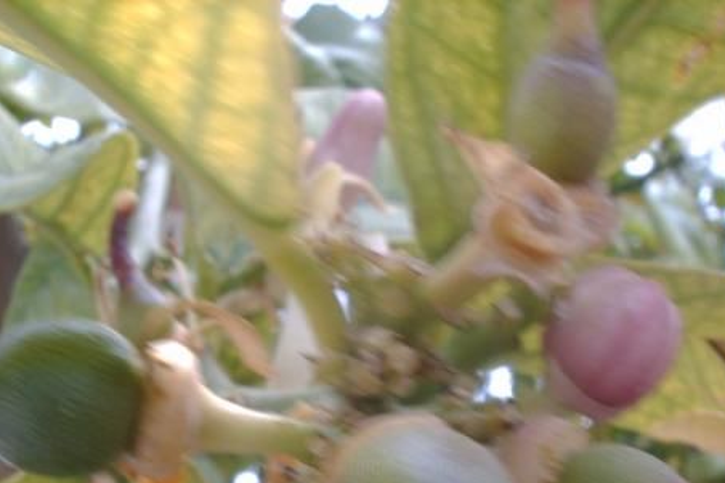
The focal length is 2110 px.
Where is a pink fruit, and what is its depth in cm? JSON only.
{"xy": [610, 340], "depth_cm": 15.9}
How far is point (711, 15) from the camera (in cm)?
18.6
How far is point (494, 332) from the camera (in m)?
0.17
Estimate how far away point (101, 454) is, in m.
0.16
